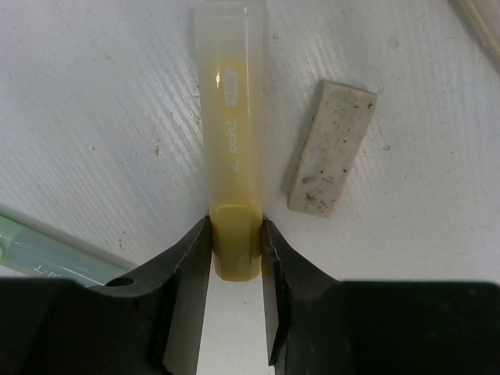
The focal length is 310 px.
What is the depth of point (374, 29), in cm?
10.9
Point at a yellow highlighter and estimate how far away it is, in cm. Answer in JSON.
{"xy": [233, 141], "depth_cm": 11.9}
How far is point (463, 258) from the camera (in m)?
0.152
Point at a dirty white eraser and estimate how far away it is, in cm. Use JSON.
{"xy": [332, 148], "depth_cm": 11.9}
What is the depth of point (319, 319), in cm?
4.1
